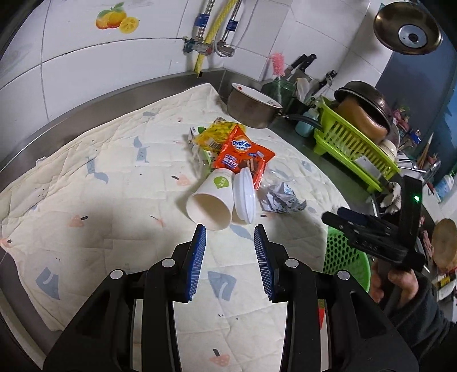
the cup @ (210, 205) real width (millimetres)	70
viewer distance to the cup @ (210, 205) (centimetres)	25.7
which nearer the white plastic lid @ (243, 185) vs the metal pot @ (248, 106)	white plastic lid
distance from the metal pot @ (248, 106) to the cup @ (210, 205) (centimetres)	36.7
